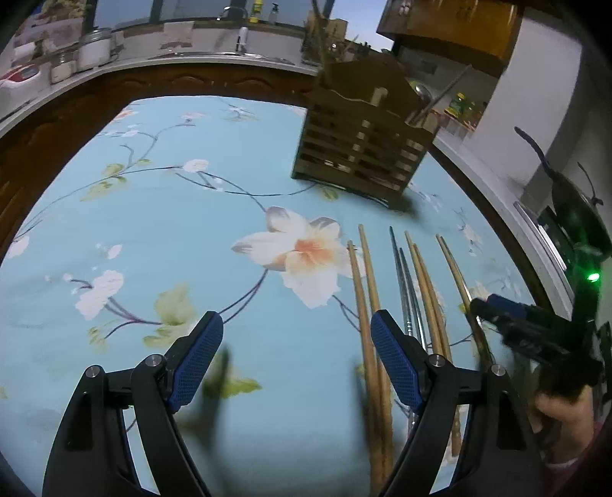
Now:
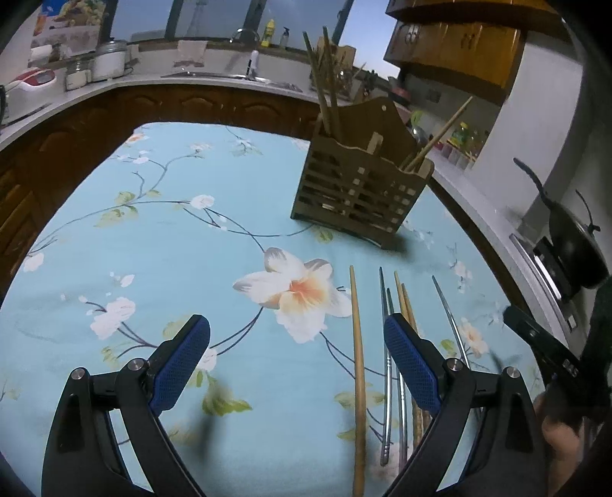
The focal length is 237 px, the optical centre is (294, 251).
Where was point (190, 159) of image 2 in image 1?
[181, 127]
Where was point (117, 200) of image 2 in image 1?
[105, 172]
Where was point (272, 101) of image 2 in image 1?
[264, 75]
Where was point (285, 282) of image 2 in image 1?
[291, 241]
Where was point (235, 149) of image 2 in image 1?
[229, 116]
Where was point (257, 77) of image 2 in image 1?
[247, 53]
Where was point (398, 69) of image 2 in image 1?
[391, 42]
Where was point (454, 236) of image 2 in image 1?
[459, 200]
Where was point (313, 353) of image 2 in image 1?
[326, 318]
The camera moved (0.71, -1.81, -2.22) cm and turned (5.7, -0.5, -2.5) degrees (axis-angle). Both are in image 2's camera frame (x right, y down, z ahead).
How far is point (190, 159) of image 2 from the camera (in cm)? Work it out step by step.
Match in image 1: (181, 127)
Lens distortion: too large to triangulate
Estimated depth: about 35.6 cm
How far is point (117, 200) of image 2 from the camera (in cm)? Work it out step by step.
Match in image 1: (105, 172)
Lens distortion: too large to triangulate
Estimated depth: about 24.3 cm
